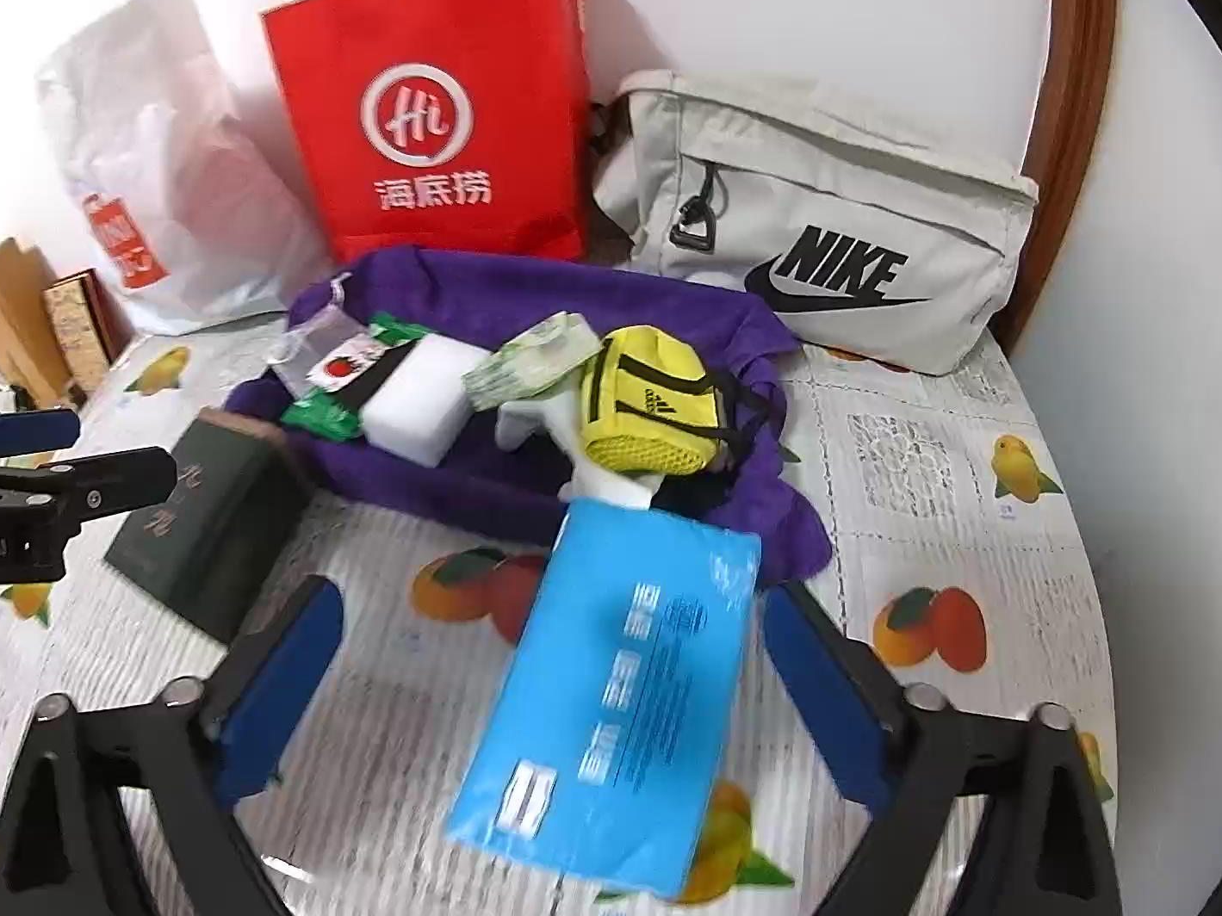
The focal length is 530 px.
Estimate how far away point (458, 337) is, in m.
0.388
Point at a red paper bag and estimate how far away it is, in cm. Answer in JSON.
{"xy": [431, 115], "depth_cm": 32.9}
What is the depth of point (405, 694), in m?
0.231
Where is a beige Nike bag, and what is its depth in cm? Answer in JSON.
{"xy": [819, 219], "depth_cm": 30.2}
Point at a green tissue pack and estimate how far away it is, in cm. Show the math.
Location: (535, 361)
Endpoints: (511, 339), (549, 395)
Size in pixels = √((549 - 511)² + (395 - 339)²) = 68 px
Physical size ≈ 3.4 cm
Distance = focal length × physical size / size in pixels = 530 × 3.4 / 68 = 26.5 cm
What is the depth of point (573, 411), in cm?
26.1
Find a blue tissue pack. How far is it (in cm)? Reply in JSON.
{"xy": [612, 692], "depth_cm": 17.4}
